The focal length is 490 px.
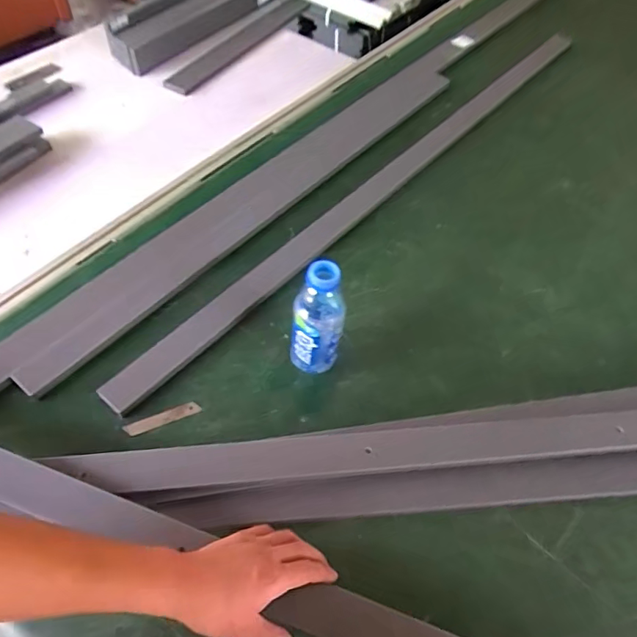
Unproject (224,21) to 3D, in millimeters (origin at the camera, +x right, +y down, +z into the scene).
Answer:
(-297, -935, 1529)

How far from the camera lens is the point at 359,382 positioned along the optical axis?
745mm

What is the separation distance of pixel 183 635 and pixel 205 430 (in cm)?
24.3

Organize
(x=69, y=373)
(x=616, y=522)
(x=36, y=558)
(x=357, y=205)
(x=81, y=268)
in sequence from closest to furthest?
(x=36, y=558), (x=616, y=522), (x=69, y=373), (x=81, y=268), (x=357, y=205)

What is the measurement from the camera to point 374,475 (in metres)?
0.624

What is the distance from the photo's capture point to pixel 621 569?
0.613 meters

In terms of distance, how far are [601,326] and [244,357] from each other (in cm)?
61.9

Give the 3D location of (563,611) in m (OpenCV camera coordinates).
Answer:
(0.296, 0.355, 0.587)

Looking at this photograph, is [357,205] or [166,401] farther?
[357,205]

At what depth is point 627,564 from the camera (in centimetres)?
61.8

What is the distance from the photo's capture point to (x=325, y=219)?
92.1 centimetres

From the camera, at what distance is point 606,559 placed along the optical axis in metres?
0.617

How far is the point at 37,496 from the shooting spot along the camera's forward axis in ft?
1.827

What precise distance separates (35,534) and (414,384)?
20.39 inches

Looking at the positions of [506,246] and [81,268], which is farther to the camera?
[506,246]

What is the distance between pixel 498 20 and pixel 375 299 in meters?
1.270

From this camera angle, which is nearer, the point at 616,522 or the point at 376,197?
the point at 616,522

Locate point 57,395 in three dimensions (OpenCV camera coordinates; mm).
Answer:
(-373, 110, 694)

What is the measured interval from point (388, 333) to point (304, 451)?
0.279 metres

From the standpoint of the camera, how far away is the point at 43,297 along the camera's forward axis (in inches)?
31.54

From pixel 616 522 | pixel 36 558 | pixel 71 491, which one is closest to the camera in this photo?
pixel 36 558

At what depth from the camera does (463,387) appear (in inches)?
29.52

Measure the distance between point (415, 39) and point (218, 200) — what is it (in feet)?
3.067
